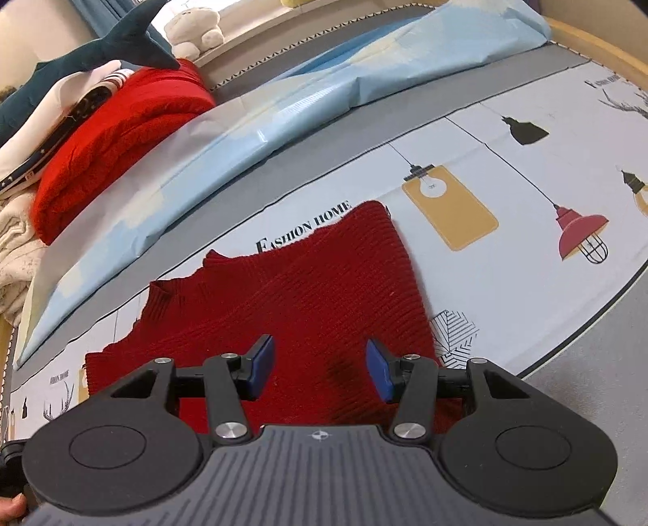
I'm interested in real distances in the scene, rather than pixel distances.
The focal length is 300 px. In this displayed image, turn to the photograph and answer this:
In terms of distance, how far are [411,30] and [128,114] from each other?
2.038 feet

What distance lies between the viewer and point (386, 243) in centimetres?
25.5

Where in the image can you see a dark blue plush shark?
(101, 49)

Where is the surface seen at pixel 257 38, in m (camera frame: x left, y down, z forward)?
(0.222, -0.799, 0.799)

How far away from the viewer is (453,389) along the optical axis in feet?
0.270

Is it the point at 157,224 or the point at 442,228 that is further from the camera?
the point at 157,224

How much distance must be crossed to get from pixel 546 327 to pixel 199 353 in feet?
1.057

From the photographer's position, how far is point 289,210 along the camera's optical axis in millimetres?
383

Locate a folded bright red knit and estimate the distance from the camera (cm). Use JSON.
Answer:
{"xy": [122, 134], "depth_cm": 48.0}

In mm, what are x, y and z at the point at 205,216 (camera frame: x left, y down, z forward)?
(191, -90, 467)

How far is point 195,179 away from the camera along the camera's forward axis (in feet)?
1.685

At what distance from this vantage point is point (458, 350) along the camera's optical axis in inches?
8.53

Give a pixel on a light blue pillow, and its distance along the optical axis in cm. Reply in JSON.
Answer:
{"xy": [284, 101], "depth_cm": 51.9}

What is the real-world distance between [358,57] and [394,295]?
54.2cm

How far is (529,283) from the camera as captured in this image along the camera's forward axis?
8.49 inches

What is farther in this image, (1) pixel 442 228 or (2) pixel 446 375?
(1) pixel 442 228

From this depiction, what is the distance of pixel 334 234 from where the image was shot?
279 millimetres

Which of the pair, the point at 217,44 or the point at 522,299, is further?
the point at 217,44

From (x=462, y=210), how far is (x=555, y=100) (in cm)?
29.1

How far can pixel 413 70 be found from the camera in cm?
42.5
